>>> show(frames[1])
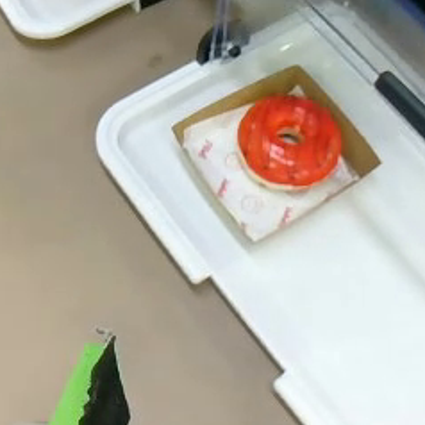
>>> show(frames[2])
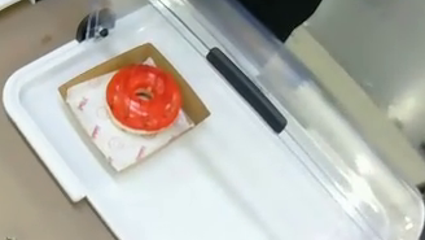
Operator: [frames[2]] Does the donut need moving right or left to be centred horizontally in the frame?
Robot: right
